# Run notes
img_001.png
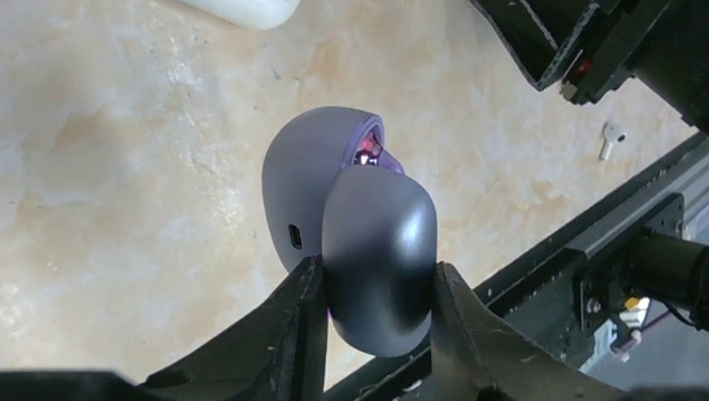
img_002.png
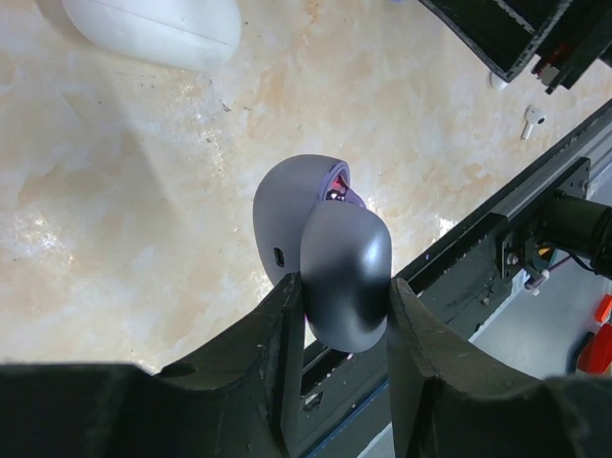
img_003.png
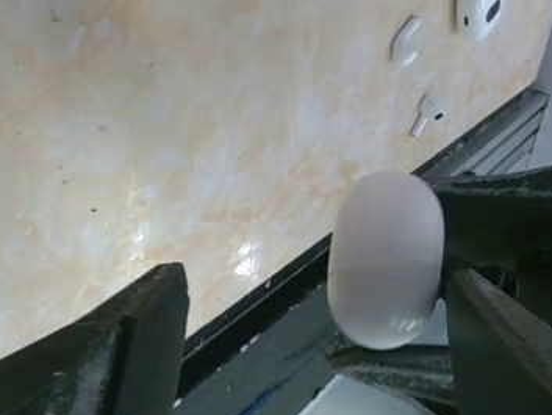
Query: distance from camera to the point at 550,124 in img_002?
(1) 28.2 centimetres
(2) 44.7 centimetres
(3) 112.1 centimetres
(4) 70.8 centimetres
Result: 2
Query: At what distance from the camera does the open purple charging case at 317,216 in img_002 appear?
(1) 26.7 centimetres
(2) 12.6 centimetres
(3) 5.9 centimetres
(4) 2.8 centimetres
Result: 2
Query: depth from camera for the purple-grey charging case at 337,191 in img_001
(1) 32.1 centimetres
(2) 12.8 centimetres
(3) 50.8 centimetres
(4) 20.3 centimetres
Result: 2
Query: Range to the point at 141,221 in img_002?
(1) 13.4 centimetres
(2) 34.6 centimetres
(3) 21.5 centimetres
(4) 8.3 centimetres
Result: 3
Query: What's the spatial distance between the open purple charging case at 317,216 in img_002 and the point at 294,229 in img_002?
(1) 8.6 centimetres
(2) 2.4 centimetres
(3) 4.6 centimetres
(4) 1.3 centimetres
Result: 4
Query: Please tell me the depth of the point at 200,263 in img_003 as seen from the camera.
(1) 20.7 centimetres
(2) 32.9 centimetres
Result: 2
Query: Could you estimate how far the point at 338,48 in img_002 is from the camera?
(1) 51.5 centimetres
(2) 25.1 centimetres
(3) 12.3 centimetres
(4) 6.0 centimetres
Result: 2
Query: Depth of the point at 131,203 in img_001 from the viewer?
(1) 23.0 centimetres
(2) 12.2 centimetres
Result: 1
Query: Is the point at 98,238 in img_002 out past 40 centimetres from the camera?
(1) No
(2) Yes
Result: 1
